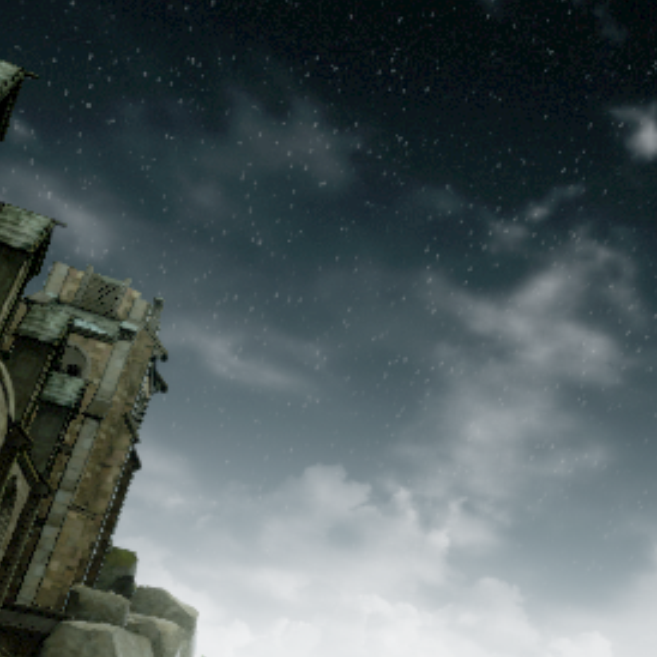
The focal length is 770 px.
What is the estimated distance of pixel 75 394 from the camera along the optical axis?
118 ft

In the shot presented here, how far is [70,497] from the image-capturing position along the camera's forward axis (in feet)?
120

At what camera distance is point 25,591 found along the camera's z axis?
3440cm

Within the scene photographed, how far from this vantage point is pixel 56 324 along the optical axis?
102 feet

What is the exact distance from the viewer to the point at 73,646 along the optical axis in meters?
32.7

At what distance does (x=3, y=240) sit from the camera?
25.1 m

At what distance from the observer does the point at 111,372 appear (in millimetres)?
40385
